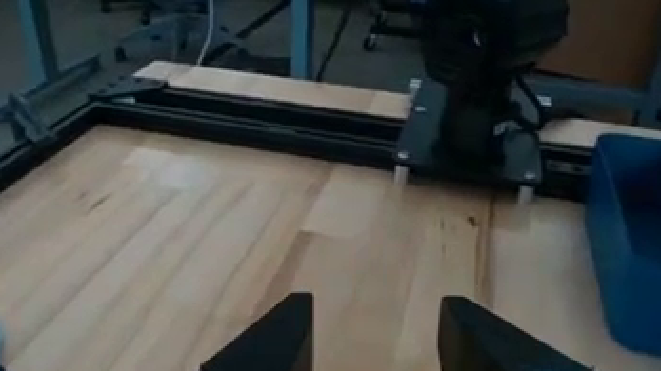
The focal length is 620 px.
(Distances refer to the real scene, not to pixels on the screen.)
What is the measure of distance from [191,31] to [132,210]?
9.761ft

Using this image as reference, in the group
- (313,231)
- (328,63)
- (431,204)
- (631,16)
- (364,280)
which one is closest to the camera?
(364,280)

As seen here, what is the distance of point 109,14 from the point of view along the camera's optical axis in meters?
3.84

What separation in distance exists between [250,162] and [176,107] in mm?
135

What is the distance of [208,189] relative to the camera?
52.0 cm

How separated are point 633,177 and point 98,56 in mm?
3066

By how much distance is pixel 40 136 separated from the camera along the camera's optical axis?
0.55 meters

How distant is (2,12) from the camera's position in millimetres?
3858

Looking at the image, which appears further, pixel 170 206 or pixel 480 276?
pixel 170 206

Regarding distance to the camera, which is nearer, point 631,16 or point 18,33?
point 631,16

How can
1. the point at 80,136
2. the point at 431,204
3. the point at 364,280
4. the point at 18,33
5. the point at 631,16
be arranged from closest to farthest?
the point at 364,280, the point at 431,204, the point at 80,136, the point at 631,16, the point at 18,33

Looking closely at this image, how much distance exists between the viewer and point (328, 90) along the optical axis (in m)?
0.71

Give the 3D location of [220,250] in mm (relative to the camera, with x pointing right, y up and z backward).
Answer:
(-80, -47, -445)

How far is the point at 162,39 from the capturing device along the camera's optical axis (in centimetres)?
340.0

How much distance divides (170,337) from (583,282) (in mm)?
283

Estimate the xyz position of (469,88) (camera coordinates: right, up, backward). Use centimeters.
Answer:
(11.4, 7.9, -51.2)

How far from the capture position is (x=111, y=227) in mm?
466

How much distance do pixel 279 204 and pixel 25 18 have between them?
8.477ft

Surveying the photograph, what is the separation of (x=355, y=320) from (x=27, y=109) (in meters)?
0.37

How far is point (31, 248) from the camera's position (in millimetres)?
438

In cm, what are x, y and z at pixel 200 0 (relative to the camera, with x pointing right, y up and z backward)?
(-65.2, 92.6, -316.3)

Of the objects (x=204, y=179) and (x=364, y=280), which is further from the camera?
(x=204, y=179)

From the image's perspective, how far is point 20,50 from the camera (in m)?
3.29
